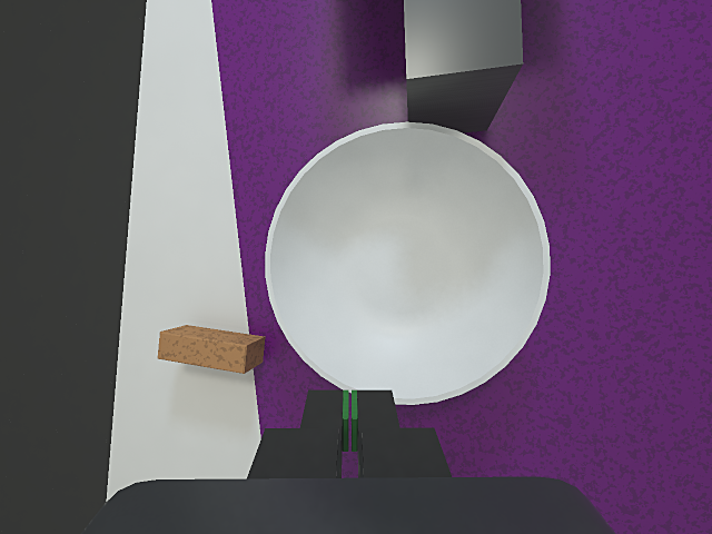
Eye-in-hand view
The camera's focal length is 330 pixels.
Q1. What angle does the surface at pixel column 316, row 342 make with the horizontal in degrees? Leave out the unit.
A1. 57

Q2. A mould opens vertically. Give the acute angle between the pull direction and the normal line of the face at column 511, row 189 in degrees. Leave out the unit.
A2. 63

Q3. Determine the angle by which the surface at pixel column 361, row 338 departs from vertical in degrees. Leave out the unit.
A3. 50

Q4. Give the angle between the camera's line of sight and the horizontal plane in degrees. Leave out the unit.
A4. 80

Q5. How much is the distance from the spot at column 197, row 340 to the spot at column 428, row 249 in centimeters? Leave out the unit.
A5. 15.0

